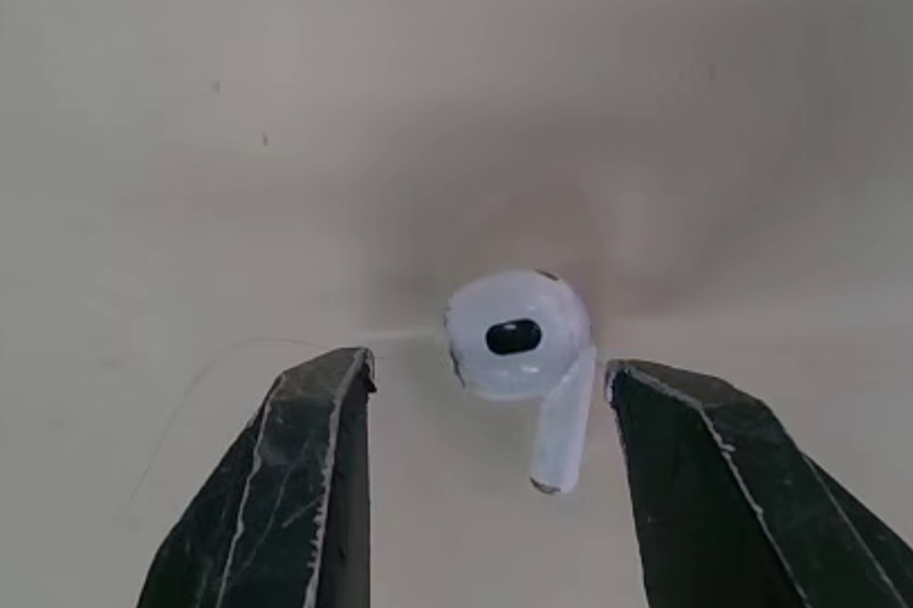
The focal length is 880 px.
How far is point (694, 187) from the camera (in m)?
0.11
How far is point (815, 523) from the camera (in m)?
0.07
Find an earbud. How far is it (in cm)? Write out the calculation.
Position in the image: (517, 324)
Endpoints: (509, 273), (548, 491)
Apparent span = sqrt((548 - 509)^2 + (491 - 273)^2) = 221 px
Actual span: about 2.7 cm
Distance = focal length * actual span / apparent span = 880 * 2.7 / 221 = 10.8 cm
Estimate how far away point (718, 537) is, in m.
0.07
